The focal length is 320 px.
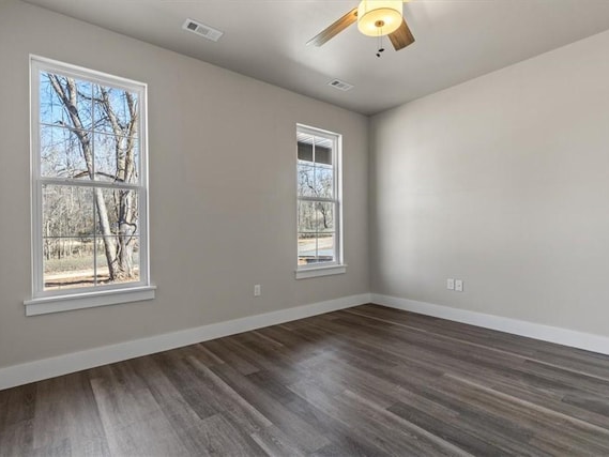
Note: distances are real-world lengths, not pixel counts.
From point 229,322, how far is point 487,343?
2618 mm

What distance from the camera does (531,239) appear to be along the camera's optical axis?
336cm

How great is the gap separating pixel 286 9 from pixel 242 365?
288 cm

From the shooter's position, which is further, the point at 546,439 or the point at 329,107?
the point at 329,107

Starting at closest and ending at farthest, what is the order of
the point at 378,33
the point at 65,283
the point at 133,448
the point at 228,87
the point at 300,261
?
the point at 133,448 → the point at 378,33 → the point at 65,283 → the point at 228,87 → the point at 300,261

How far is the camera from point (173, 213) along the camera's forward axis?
10.1ft

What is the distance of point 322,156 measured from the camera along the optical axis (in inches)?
179

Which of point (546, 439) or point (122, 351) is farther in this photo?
point (122, 351)

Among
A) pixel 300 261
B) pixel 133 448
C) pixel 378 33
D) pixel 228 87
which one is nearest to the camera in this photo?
pixel 133 448

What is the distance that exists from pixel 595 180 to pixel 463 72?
66.0 inches

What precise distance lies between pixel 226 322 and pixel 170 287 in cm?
73

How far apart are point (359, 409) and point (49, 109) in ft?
10.5

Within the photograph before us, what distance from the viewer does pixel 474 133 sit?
12.4 ft

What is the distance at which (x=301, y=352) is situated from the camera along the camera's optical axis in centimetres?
297

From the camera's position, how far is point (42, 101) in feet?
8.20

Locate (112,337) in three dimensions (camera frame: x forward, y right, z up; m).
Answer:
(2.74, -1.65, -0.94)

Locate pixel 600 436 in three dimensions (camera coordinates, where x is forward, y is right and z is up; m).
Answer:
(1.79, 1.61, -1.13)

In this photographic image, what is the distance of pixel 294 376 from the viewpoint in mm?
2491

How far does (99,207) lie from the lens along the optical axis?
2753 millimetres

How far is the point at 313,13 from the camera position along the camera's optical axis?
8.36 feet

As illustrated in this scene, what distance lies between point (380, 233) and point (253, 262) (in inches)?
83.8

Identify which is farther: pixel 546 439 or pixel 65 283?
pixel 65 283

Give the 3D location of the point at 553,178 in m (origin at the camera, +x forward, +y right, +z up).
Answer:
(3.22, 2.44, 0.49)
